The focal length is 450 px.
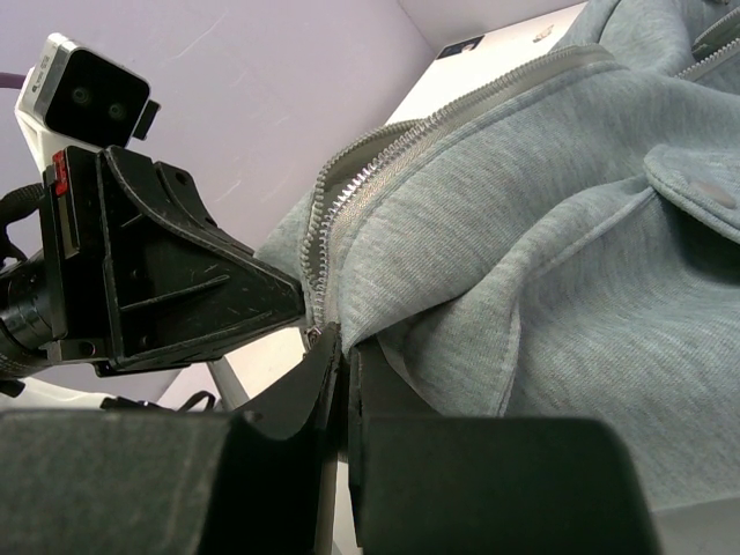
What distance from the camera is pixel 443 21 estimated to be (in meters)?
0.835

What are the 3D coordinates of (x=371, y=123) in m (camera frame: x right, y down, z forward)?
(-0.002, -0.297, 0.887)

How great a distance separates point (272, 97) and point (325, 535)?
0.812 m

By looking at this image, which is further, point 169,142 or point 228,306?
point 169,142

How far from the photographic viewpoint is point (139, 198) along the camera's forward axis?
0.197 meters

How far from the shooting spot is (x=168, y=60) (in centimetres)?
70.8

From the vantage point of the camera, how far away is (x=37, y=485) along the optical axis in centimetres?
3.3

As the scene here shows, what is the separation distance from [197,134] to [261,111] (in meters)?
0.115

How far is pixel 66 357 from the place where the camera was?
18.4 centimetres

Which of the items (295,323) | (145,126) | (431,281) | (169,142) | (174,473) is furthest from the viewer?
(169,142)

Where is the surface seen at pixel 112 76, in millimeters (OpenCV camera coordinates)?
(-129, -100, 227)

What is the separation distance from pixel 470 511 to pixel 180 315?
7.33 inches

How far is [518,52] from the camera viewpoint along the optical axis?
2.178 ft

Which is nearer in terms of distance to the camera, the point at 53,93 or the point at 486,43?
the point at 53,93

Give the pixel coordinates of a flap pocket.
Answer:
(694, 174)

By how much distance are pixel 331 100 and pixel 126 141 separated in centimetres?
64.8

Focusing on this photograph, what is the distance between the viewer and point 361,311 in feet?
0.395

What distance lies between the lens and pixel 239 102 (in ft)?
2.523
